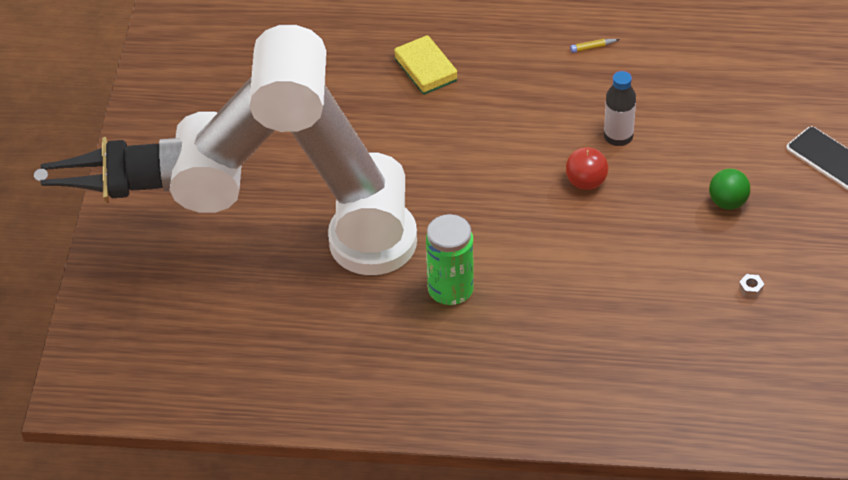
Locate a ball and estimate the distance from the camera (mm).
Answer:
[729,189], 3318 mm

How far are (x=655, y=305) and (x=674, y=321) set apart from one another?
42mm

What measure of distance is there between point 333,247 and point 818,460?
0.829 m

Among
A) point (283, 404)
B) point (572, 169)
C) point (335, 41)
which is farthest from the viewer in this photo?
point (335, 41)

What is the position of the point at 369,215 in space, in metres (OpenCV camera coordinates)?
(-0.084, -0.038, 3.202)

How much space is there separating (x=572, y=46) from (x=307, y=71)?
0.742 meters

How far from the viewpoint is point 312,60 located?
3.030m

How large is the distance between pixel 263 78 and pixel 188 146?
0.819 ft

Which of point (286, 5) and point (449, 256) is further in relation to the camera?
point (286, 5)

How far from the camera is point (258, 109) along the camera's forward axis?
9.924 feet

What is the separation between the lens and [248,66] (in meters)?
3.614

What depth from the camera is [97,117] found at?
15.009ft

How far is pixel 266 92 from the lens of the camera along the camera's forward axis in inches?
118.03

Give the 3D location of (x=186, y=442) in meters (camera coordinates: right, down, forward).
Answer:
(-0.356, 0.304, 3.100)

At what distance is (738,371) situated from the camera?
10.343 feet

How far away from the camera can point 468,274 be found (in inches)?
126.39

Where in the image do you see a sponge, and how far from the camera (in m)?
(425, 65), 3.566 m

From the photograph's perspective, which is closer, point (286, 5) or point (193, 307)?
point (193, 307)

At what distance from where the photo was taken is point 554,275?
3286mm
